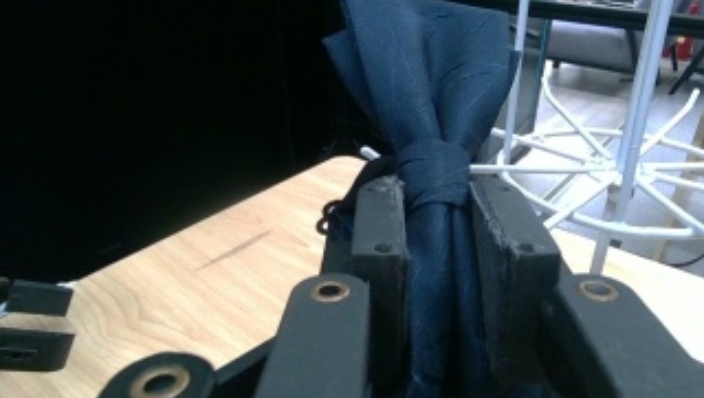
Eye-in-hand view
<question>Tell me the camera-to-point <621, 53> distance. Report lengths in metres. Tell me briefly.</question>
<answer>The camera is 2.810m from point <621, 53>.</answer>
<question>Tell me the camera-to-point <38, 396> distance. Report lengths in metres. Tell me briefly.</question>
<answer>The camera is 0.353m from point <38, 396>.</answer>
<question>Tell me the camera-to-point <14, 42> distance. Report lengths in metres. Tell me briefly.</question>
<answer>The camera is 0.907m from point <14, 42>.</answer>
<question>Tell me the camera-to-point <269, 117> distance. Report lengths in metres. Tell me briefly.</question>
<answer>The camera is 1.410m from point <269, 117>.</answer>
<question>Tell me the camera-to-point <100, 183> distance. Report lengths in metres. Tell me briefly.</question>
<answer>The camera is 1.109m from point <100, 183>.</answer>
